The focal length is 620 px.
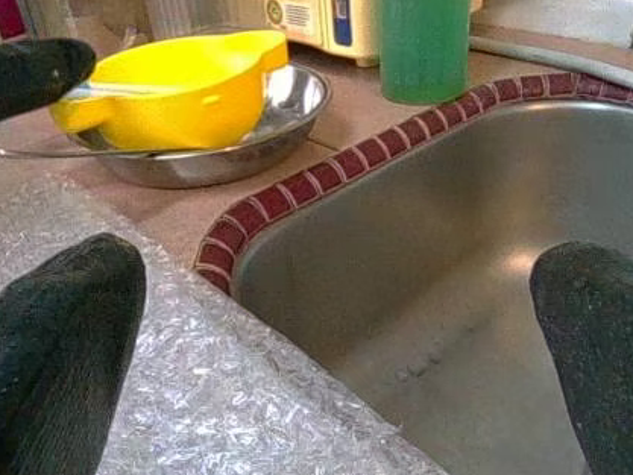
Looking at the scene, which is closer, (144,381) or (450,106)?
(144,381)

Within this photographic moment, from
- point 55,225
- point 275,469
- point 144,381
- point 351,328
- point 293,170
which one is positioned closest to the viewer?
point 275,469

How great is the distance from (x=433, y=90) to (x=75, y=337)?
37.5 centimetres

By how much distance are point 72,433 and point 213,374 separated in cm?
12.0

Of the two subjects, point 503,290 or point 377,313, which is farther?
point 503,290

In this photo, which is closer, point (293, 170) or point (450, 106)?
point (293, 170)

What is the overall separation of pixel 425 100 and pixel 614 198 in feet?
0.498

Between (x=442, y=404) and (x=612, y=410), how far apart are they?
1.114 feet

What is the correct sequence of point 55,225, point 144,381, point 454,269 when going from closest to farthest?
point 144,381 < point 55,225 < point 454,269

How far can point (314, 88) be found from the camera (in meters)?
0.372

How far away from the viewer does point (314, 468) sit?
15.3 centimetres

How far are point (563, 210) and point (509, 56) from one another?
12.7cm

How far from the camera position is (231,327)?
20.6cm

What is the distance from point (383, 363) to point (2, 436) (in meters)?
0.380

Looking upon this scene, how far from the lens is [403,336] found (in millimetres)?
434

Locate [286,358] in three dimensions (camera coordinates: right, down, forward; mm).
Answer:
(-10, 38, 191)

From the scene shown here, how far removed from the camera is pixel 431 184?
0.412 meters

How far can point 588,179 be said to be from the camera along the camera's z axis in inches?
17.33

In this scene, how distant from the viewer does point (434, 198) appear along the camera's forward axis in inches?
16.51

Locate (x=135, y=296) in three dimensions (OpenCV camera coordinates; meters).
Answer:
(-0.028, 0.009, 0.094)

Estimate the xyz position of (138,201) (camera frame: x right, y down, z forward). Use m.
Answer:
(-0.099, -0.020, 0.334)

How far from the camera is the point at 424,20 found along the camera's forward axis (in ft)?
1.271

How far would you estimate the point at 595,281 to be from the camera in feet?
0.283
